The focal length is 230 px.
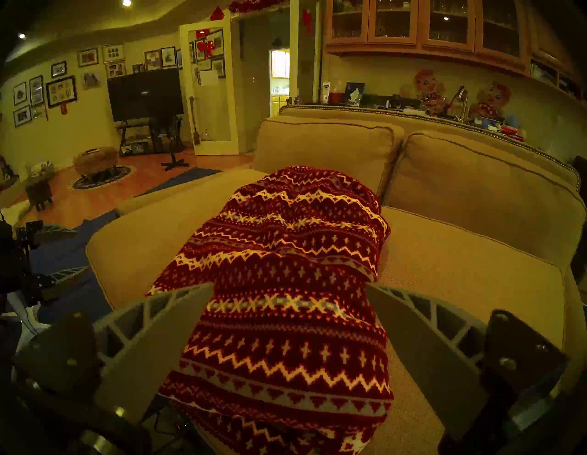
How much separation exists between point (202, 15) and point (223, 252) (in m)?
4.485

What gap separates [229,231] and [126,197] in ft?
8.659

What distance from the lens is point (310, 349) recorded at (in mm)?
184

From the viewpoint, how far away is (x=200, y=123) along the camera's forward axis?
3682 mm

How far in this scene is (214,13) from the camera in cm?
270.8

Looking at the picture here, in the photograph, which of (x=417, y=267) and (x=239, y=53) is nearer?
(x=417, y=267)

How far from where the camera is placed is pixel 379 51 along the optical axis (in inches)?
64.63

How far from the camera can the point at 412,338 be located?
7.4 centimetres

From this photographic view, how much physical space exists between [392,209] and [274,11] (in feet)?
10.671

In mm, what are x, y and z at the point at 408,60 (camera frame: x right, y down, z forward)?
(1068, -1477, 1732)

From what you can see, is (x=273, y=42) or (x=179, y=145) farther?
(x=179, y=145)

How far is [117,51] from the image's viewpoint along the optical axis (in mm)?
3389

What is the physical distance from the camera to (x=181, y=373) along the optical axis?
0.666 feet

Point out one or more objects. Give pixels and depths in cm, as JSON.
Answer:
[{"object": "blanket", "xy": [286, 286], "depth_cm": 23.8}]

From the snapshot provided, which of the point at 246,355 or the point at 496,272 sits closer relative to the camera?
the point at 246,355

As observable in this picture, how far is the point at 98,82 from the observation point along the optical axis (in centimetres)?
337.6

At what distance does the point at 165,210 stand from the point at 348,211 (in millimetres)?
557

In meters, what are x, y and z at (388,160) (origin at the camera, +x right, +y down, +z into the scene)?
(0.342, -0.224, 0.743)
